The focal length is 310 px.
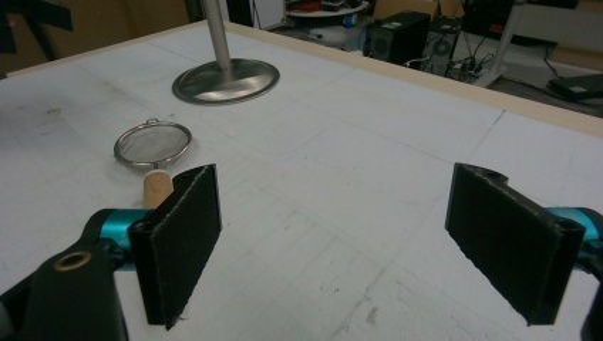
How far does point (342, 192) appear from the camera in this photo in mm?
254

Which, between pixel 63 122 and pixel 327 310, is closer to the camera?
pixel 327 310

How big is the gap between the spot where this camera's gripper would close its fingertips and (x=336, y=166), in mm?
168

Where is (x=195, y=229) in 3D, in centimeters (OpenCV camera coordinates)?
(-2.8, 1.6, 8.2)

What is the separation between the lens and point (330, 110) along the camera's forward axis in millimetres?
359

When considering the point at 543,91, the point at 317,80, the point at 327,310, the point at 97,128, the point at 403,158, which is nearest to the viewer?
the point at 327,310

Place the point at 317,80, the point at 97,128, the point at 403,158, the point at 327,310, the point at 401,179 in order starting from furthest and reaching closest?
the point at 317,80, the point at 97,128, the point at 403,158, the point at 401,179, the point at 327,310

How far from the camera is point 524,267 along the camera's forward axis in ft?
0.230

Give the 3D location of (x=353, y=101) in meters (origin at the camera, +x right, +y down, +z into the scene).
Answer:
(0.063, -0.083, 0.372)

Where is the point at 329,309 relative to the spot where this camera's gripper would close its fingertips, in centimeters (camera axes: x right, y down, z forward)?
(0.8, 7.5, 6.8)

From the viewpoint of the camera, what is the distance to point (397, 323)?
17.2cm

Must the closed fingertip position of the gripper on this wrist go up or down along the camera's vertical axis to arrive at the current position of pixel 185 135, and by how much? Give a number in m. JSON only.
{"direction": "up", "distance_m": 0.042}

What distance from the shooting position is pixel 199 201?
0.280 ft

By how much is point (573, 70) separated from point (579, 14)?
57.8cm

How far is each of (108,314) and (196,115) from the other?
0.341 metres

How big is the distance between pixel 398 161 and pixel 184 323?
0.695 feet

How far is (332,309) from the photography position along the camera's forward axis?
0.591 feet

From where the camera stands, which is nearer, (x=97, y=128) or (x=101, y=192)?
(x=101, y=192)

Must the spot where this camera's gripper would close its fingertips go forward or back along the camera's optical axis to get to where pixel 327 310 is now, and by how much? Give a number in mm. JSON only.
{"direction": "forward", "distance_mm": 67}

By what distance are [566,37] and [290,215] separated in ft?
5.959

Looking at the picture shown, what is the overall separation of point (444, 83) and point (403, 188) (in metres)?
0.230

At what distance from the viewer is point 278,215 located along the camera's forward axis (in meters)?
0.238

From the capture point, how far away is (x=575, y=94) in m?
1.518

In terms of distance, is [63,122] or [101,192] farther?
[63,122]

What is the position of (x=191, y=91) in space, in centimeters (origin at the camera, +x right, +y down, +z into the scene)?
(-14.2, -10.2, 40.0)

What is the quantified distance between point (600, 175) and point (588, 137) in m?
0.063

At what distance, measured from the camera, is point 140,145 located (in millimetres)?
318
